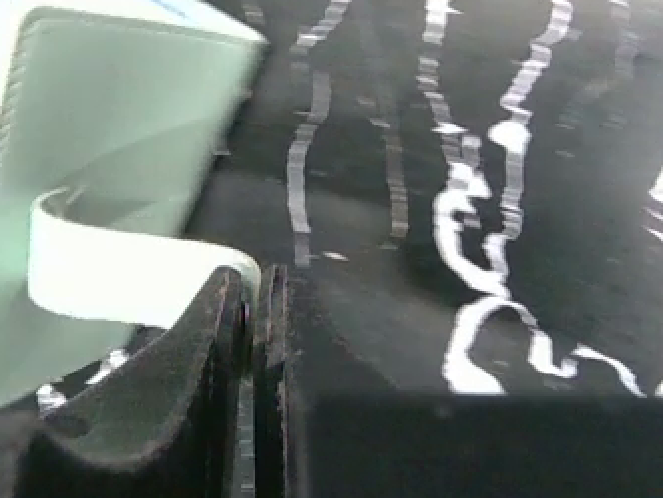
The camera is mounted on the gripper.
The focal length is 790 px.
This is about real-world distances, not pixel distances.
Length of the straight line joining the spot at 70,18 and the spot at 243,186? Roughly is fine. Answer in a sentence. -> The segment joining the spot at 70,18 and the spot at 243,186 has a length of 8 centimetres.
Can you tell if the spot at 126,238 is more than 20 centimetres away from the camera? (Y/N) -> N
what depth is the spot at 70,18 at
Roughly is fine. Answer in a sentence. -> Measured from the camera, the spot at 70,18 is 15 centimetres away.
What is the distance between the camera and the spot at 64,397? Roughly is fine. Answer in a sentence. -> From where the picture was taken, the spot at 64,397 is about 26 centimetres away.
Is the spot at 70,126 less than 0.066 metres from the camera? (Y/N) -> N
